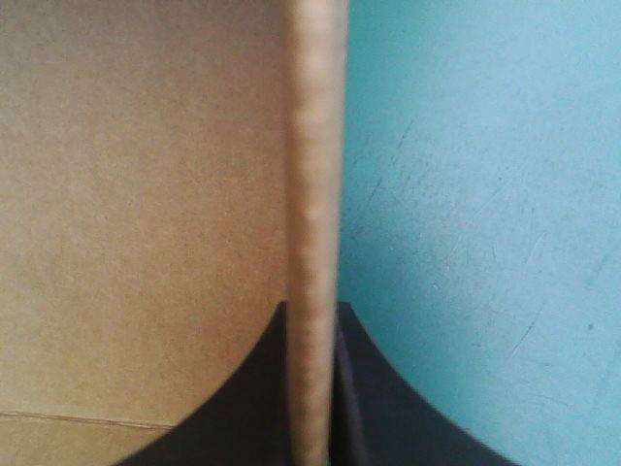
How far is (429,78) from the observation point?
386 millimetres

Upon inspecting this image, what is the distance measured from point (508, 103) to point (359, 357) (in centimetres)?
32.8

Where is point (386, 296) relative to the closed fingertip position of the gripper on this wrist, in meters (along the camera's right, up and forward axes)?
(0.057, -0.033, 0.239)

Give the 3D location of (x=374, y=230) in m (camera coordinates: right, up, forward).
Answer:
(0.051, -0.016, 0.373)

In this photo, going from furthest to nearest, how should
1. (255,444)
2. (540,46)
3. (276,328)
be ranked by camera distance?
1. (540,46)
2. (276,328)
3. (255,444)

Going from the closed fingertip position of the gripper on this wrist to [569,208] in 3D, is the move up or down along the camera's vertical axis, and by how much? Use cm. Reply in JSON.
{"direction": "up", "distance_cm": 3.4}

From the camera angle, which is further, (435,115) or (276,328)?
(435,115)

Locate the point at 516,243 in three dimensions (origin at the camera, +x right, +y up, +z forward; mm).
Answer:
(149, -24, 347)

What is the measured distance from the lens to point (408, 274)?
0.361 metres

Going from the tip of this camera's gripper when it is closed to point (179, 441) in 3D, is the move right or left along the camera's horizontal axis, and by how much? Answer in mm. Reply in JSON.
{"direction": "left", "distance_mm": 19}

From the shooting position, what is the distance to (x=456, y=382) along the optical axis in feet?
1.112

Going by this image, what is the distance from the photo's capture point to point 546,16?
1.218ft

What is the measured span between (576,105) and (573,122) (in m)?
0.014

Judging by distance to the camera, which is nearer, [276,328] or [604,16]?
[276,328]

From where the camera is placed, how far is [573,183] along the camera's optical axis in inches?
13.58

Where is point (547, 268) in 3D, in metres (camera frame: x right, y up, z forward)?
(0.167, -0.041, 0.339)

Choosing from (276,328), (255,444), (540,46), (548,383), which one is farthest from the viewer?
(540,46)

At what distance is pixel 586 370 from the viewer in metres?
0.322

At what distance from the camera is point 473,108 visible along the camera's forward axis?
373 mm

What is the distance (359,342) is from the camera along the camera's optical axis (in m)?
0.096

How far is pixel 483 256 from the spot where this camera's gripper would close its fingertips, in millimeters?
260

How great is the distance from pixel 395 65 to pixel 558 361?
251 mm

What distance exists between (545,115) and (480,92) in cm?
5.0

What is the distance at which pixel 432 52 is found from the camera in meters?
0.389

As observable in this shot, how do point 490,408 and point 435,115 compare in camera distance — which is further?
point 435,115

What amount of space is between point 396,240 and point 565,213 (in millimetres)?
119

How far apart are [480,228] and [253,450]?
32.2 cm
